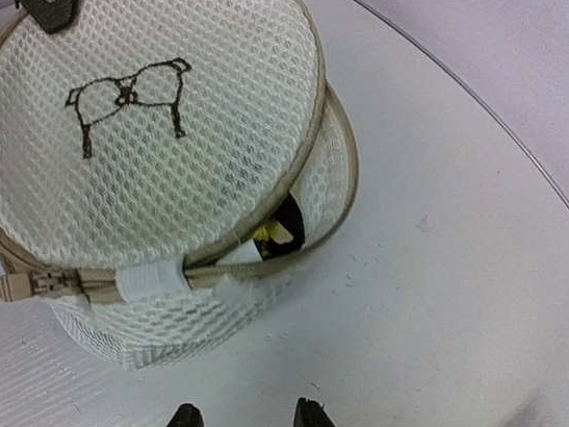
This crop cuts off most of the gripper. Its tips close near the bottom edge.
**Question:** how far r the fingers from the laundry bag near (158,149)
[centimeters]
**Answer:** 10.6

